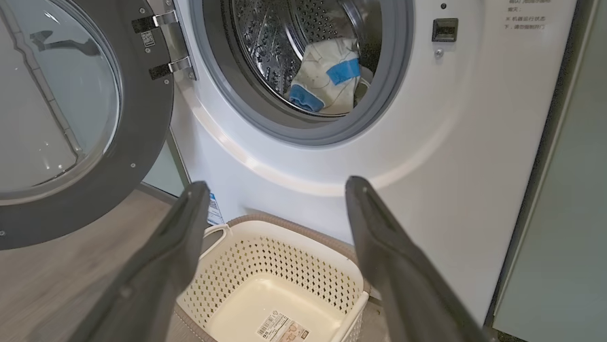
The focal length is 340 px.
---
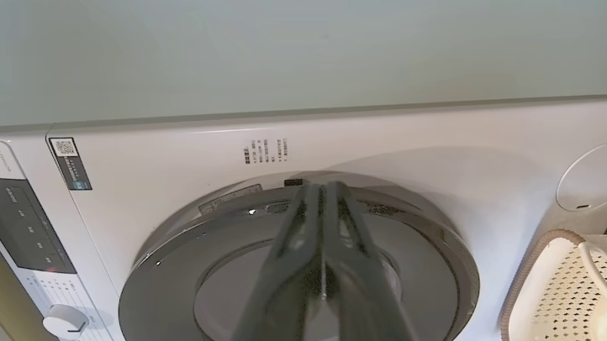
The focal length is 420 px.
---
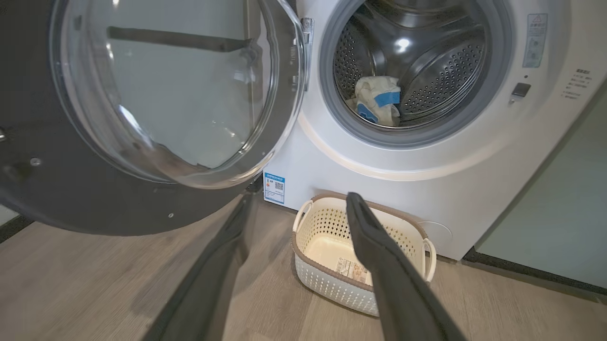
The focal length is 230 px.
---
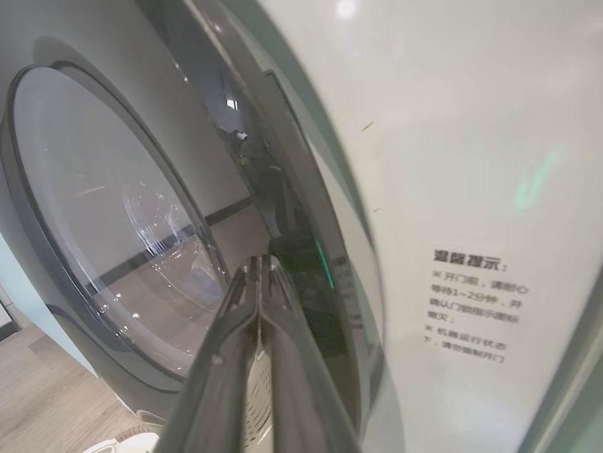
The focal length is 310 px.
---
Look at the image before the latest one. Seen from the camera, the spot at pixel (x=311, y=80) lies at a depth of 49.3 cm.
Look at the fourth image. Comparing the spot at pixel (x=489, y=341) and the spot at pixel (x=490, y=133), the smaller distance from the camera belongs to the spot at pixel (x=490, y=133).
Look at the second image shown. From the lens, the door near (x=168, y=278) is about 49.8 cm away.
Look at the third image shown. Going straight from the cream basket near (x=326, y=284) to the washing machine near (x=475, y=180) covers 37.1 cm.
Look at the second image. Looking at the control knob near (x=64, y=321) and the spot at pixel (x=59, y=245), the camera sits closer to the spot at pixel (x=59, y=245).
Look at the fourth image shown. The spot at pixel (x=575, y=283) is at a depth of 8.4 cm.
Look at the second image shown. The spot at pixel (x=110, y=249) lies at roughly 48.9 cm from the camera.
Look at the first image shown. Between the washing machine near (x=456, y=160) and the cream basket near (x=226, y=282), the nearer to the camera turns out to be the washing machine.
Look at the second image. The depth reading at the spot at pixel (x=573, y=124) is 43.1 cm.
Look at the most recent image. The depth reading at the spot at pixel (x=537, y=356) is 9.9 cm.
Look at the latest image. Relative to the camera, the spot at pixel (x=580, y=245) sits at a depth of 8.0 cm.
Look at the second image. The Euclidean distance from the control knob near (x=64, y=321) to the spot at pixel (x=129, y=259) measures 15.3 cm.
